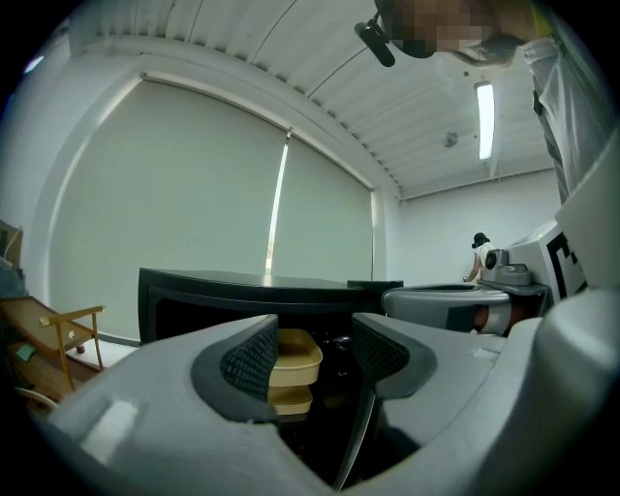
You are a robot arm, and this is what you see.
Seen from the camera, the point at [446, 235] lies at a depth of 229 cm.
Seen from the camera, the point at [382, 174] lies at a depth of 228 cm.
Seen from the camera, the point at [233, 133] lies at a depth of 101 cm.
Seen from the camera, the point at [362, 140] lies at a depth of 179 cm.
